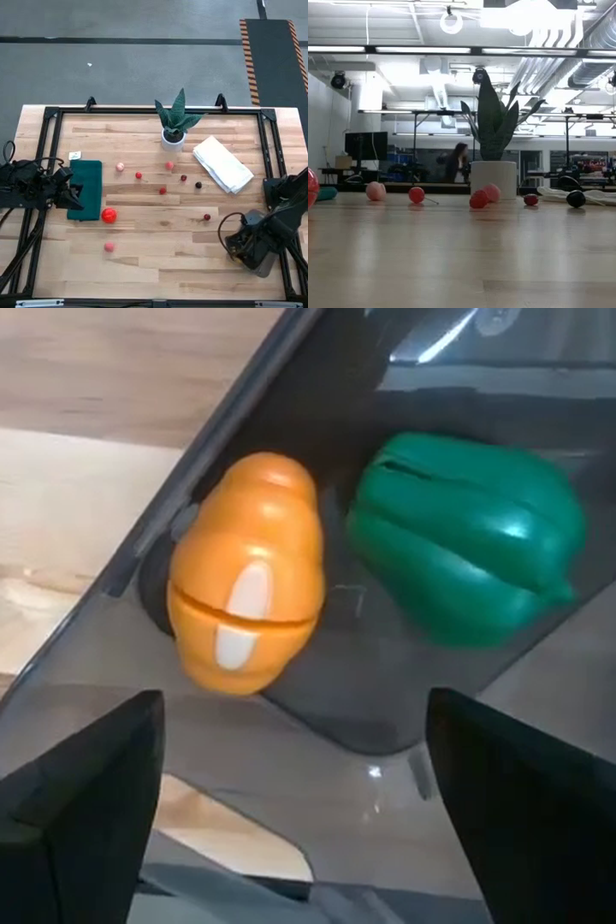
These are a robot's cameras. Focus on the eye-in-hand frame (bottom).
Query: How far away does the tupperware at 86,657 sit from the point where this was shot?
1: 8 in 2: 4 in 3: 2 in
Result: 1: 8 in
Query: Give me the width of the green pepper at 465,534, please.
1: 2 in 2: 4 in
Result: 1: 2 in
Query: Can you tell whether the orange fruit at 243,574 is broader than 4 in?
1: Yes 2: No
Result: 2: No
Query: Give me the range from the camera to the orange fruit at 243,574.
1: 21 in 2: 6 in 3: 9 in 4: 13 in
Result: 2: 6 in
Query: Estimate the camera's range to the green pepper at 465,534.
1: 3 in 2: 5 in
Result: 2: 5 in
